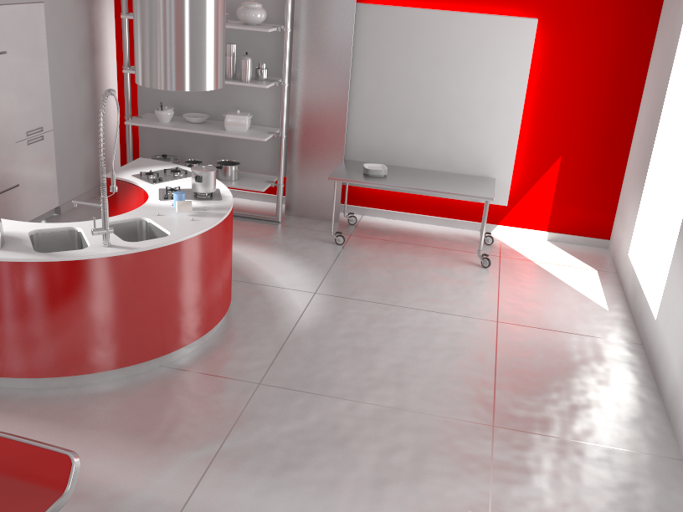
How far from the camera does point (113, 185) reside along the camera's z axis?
14.6 feet

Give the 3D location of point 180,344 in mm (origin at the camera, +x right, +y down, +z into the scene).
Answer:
(-1076, 590, 4948)

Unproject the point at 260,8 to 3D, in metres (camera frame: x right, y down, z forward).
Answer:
(-0.76, -2.33, 7.01)

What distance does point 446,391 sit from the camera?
489 centimetres

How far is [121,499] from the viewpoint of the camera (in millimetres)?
3703

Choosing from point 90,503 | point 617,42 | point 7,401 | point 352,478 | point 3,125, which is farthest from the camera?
point 617,42

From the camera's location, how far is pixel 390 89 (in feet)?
24.1

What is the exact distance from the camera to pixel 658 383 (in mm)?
5128

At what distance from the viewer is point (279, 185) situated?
757 centimetres

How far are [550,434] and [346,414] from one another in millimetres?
1242

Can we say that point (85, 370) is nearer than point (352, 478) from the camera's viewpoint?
No

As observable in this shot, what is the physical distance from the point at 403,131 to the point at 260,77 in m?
1.51

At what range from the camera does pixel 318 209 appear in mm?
7879

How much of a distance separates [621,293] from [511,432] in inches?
107

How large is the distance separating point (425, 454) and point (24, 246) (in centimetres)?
264

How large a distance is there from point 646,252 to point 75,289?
4901 mm

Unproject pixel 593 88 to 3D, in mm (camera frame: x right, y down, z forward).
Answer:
(2445, -1631, 7243)

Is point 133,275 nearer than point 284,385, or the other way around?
point 133,275

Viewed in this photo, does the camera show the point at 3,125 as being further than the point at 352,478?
Yes

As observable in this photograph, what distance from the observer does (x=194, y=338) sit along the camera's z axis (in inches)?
199

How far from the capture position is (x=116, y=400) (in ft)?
14.8

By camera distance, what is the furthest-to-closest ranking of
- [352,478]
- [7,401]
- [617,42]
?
1. [617,42]
2. [7,401]
3. [352,478]

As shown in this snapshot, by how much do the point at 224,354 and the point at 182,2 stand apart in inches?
94.2
